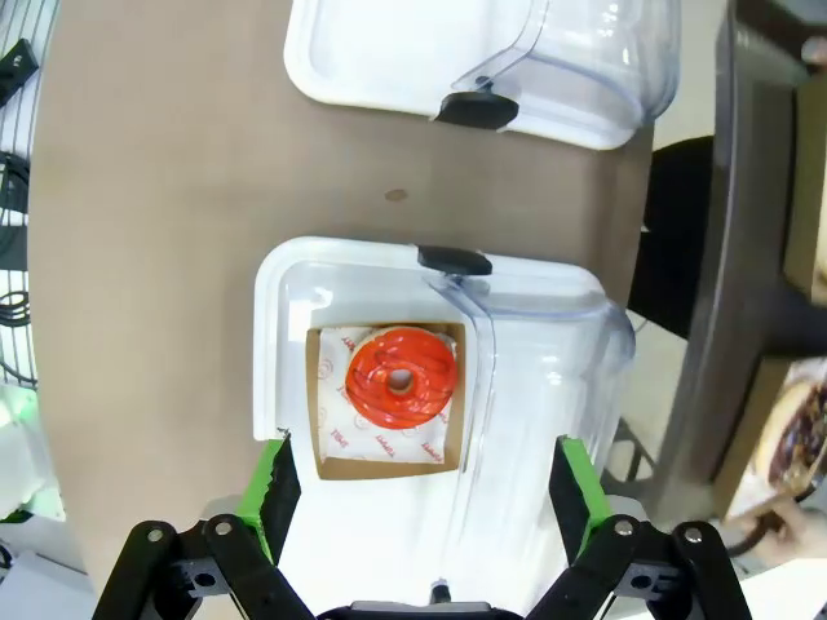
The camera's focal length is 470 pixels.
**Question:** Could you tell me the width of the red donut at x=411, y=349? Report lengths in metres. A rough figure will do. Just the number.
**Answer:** 0.09

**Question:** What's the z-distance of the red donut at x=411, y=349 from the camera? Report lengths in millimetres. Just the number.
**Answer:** 375

